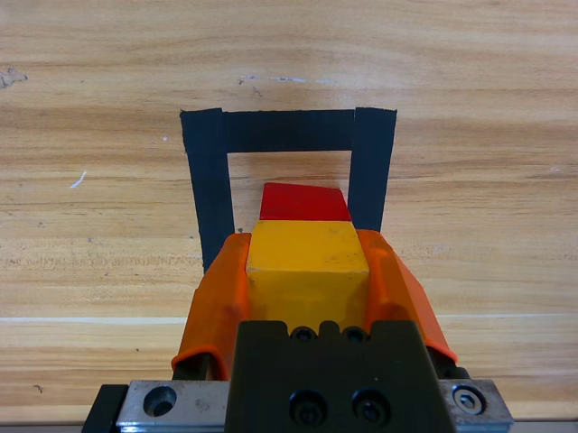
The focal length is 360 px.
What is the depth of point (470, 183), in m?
0.185
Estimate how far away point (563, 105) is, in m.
0.166
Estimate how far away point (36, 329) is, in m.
0.234
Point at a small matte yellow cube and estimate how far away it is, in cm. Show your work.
Position in the image: (308, 270)
Edge pixels: (247, 275), (367, 277)
Size in the image = √((367 - 247)² + (277 - 275)²) = 120 px
Real size ≈ 3.9 cm
Distance = focal length × real size / size in the image = 360 × 3.9 / 120 = 11.7 cm
